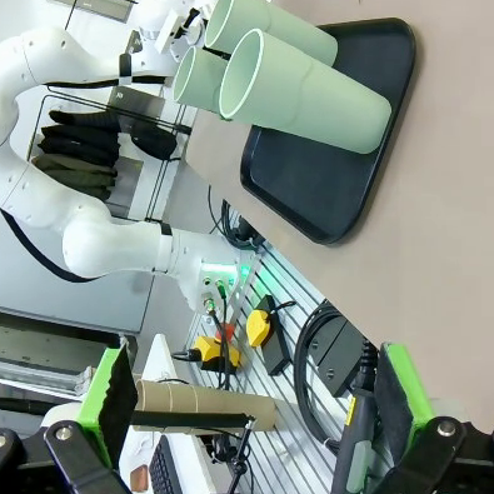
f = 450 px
Can I get the width of the cup at [275, 88]? No need to be exact. Spell it out. seven centimetres
Give me the range from the camera to the black tray at [314, 184]. No need to be exact. Spell it out. fifty-five centimetres
In the real world, how long is the cup at [275, 88]? No need to be exact. Spell it out. seventeen centimetres
